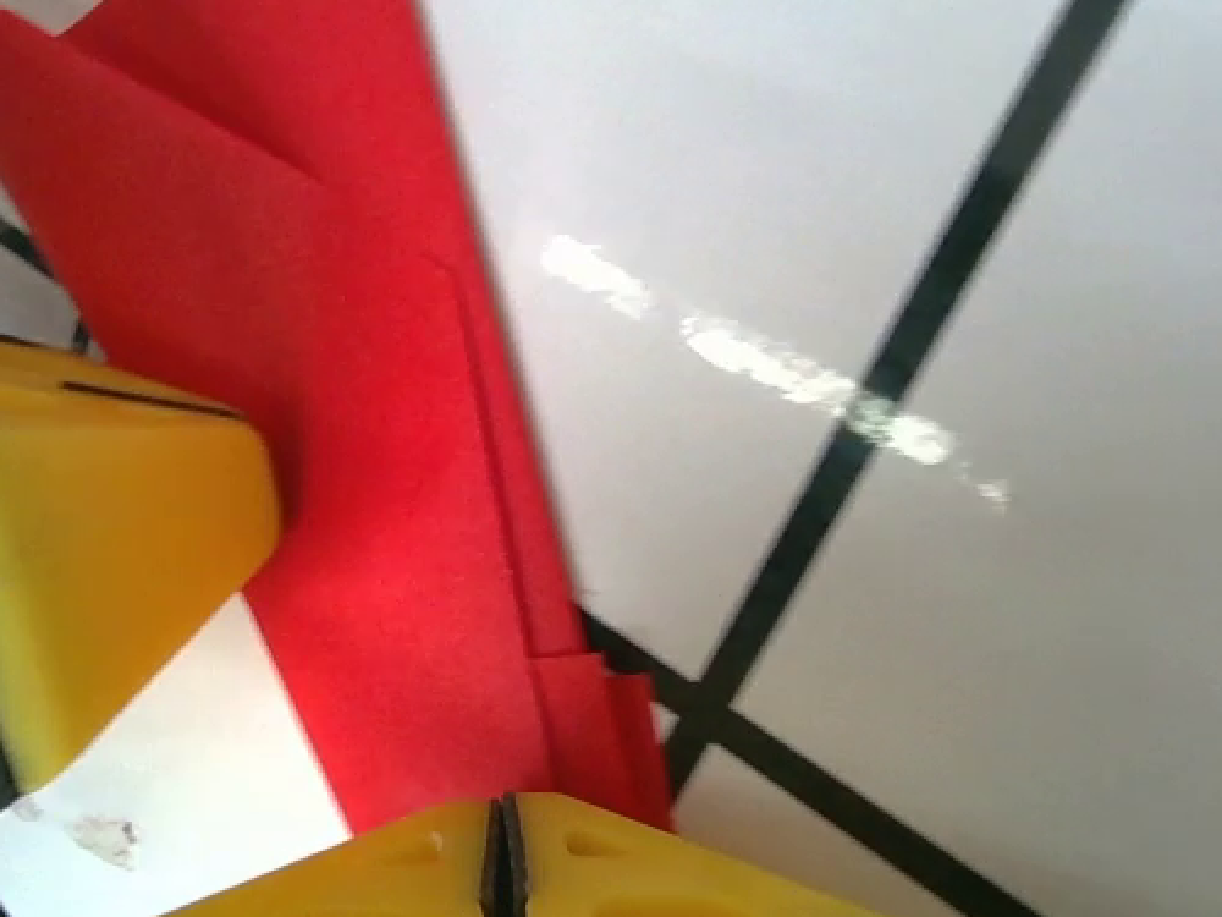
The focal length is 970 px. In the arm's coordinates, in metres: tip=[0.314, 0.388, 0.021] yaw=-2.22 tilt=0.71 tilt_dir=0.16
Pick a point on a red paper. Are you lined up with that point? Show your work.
Red paper: at (226, 162)
Where the gripper would land if lowered vertically: (547, 820)
Offset right in the image: about -0.037 m
Offset up in the image: about 0.074 m
Image right, in the arm's axes = (cos(yaw), sin(yaw)) = (cos(-2.22), sin(-2.22)) = (-0.605, -0.797)
Image up, in the arm's axes = (-sin(yaw), cos(yaw)) = (0.797, -0.605)
Move = offset right * image right + offset up * image up = -0.037 * (-0.605, -0.797) + 0.074 * (0.797, -0.605) = (0.081, -0.015) m
New position = tip + move = (0.314, 0.388) + (0.081, -0.015) = (0.395, 0.373) m
Length of the move = sqrt(0.081^2 + (-0.015)^2) = 0.082 m
Lined up (within 0.02 m)? 0.082 >= 0.02, so no
